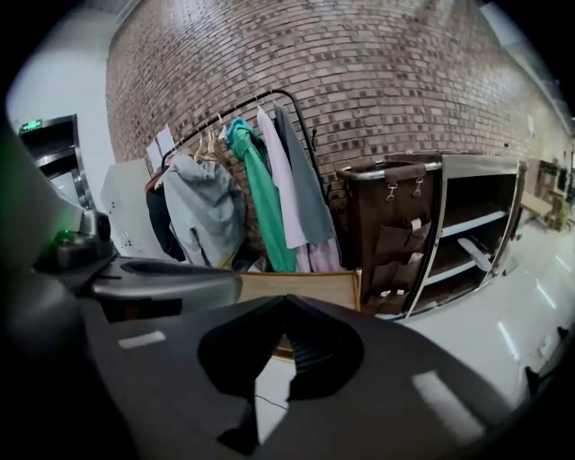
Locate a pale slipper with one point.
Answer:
(473, 253)

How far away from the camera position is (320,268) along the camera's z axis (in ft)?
2.354

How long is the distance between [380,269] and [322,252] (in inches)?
11.34

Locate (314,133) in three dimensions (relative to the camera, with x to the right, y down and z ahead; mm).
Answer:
(172, -602, 744)

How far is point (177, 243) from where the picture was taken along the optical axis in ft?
2.601

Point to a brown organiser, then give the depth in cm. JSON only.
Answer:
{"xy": [385, 234], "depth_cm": 42.8}

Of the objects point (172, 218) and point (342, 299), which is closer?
point (342, 299)

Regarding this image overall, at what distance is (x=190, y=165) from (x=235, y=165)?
1.099ft

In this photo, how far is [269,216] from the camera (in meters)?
0.568

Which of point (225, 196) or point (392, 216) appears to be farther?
point (225, 196)

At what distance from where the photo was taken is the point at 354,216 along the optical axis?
53.9cm

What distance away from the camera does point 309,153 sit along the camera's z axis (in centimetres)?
61.5

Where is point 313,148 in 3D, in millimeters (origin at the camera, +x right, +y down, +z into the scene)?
(124, -391, 600)

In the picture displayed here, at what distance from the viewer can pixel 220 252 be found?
759 mm

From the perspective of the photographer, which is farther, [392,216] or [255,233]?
[255,233]

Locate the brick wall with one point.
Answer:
(359, 72)

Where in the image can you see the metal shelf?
(475, 223)

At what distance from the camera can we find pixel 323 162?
823 millimetres

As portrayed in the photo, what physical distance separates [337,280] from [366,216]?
0.303 meters

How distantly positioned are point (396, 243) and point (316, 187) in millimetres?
370

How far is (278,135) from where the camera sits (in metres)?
0.459
